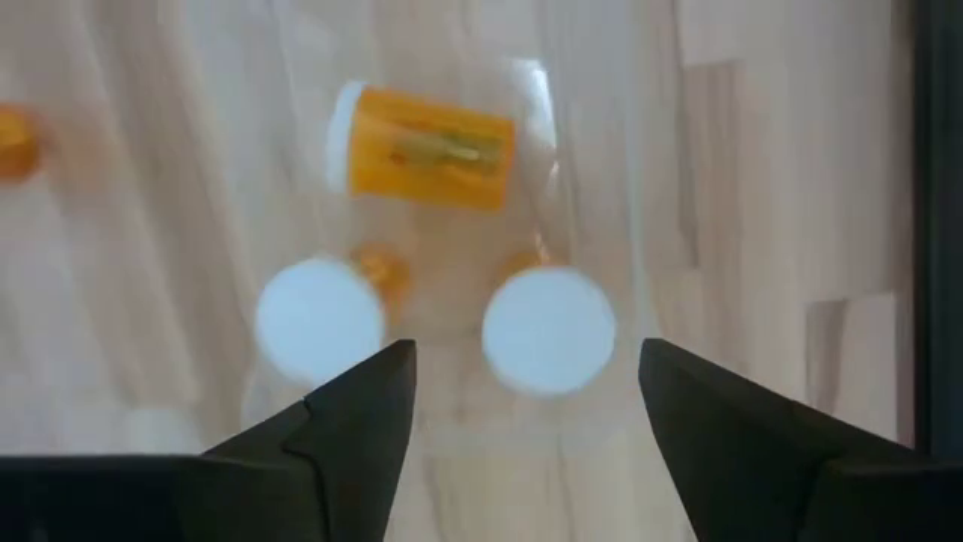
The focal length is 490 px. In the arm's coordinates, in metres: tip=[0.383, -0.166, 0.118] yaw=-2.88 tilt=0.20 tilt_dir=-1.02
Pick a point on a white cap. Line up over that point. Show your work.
White cap: at (549, 316)
Where the gripper would land: (525, 300)
Offset right in the image ≈ 0.008 m
Offset up in the image ≈ -0.005 m
Image right, in the arm's axes = (cos(yaw), sin(yaw)) = (cos(-2.88), sin(-2.88)) = (-0.966, -0.259)
Image up, in the arm's axes = (-sin(yaw), cos(yaw)) = (0.259, -0.966)
Move = offset right × image right + offset up × image up = 0.008 × (-0.966, -0.259) + (-0.005) × (0.259, -0.966) = (-0.009, 0.003) m
Target = tip + move = (0.383, -0.166) + (-0.009, 0.003) = (0.374, -0.163) m
Distance to move = √((-0.009)² + 0.003²) = 0.009 m
Lined up before the move (within 0.02 m)? 0.009 < 0.02, so yes
